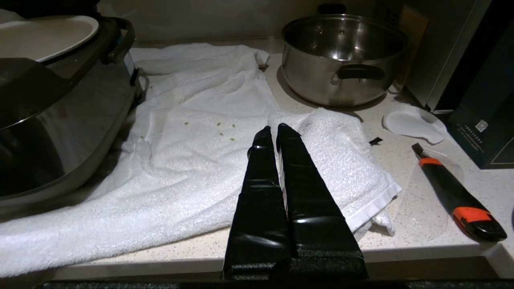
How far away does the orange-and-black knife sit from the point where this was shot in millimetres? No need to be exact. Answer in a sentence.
The range from the camera to the orange-and-black knife is 359 mm.
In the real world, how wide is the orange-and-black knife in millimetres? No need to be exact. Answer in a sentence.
The physical width of the orange-and-black knife comes out to 41 mm.
